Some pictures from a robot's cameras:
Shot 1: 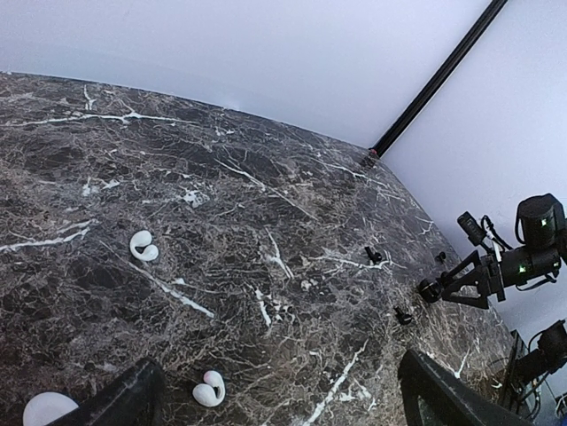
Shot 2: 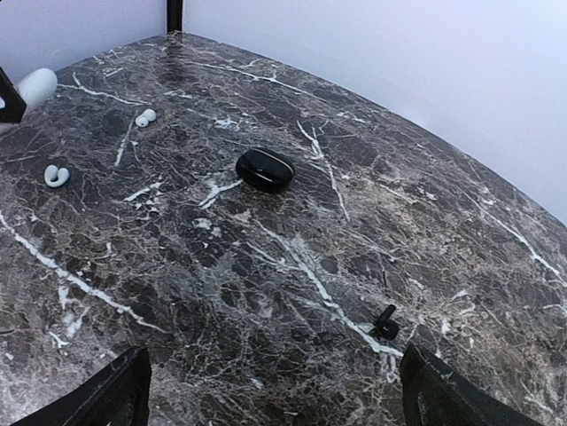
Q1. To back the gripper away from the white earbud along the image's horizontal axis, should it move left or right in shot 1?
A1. Right

